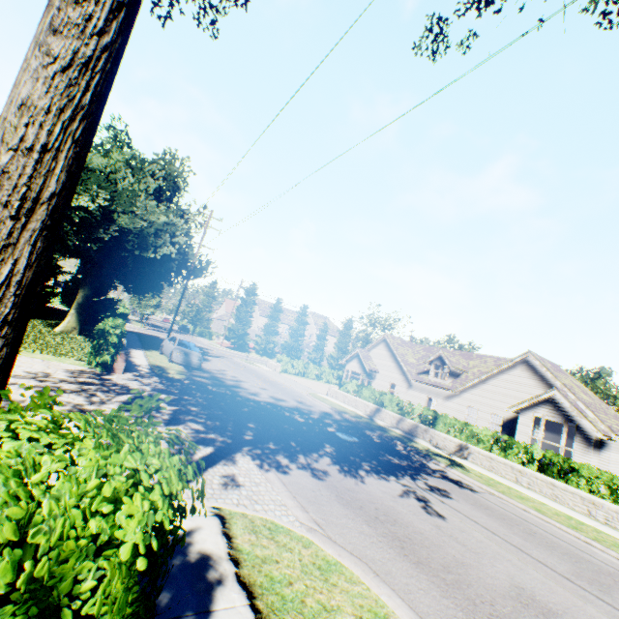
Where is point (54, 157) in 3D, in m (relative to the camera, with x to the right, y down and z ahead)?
(-1.82, -1.09, 2.21)

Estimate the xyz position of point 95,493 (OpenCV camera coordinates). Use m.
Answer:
(-1.05, 0.90, 1.51)

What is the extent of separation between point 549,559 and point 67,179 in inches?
440

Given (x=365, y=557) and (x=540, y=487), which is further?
(x=540, y=487)

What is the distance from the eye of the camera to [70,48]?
7.11 ft

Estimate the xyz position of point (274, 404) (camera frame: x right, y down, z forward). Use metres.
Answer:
(-1.83, 4.94, 16.05)

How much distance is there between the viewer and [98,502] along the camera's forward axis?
1512mm

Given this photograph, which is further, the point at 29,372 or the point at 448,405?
the point at 448,405

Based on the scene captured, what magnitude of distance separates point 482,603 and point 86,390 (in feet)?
36.7

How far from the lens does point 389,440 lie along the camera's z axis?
15.5 metres

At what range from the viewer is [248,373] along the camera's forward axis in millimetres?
25984

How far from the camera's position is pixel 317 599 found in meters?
3.93

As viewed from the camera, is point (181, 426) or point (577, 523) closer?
point (181, 426)

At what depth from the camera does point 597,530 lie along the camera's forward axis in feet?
33.2

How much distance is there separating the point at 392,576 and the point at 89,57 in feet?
23.9

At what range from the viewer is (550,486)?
12.7 m

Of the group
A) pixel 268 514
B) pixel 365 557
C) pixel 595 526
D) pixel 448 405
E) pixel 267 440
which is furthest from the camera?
pixel 448 405

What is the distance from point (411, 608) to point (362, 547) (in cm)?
120

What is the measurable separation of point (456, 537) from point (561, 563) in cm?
269

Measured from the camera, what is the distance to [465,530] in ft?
24.4

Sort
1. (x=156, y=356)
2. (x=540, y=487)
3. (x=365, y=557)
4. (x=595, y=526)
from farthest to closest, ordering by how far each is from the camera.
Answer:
(x=156, y=356) > (x=540, y=487) > (x=595, y=526) > (x=365, y=557)

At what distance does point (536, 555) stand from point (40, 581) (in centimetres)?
970

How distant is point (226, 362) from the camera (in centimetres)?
3036
